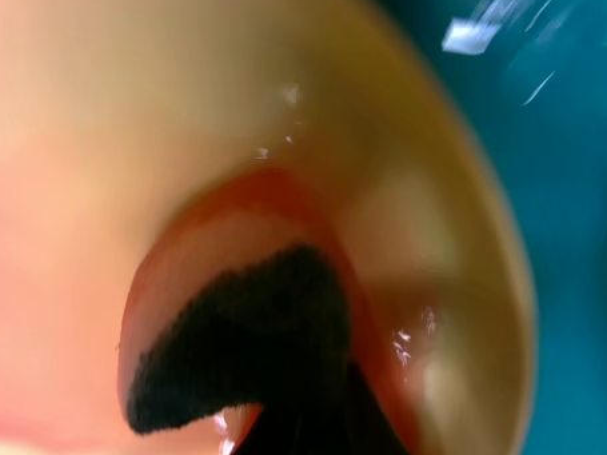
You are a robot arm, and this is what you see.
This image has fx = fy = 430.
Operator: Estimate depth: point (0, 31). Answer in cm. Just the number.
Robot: 7.7
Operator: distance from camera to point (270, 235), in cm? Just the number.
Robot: 8.4
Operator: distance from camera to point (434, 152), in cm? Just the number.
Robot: 8.0
